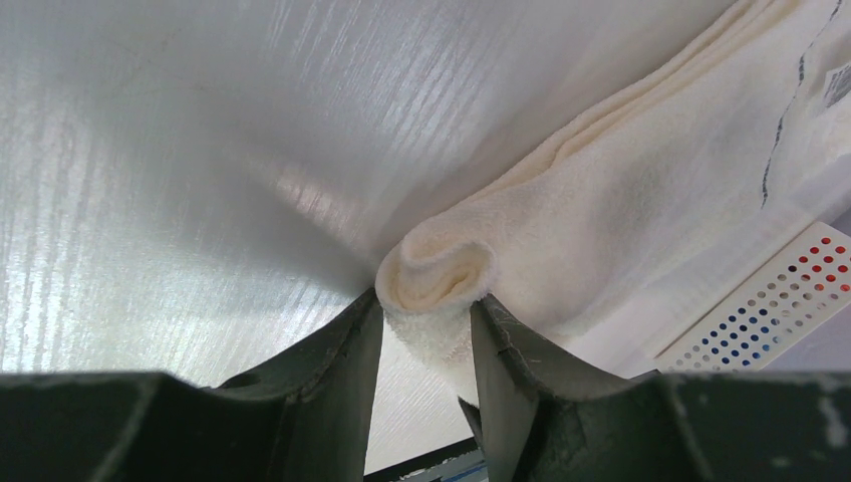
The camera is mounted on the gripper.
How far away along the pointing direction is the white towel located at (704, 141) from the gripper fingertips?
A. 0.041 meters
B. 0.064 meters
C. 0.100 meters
B
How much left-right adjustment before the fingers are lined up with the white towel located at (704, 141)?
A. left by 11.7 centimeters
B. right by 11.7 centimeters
B
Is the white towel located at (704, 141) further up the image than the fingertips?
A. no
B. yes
B
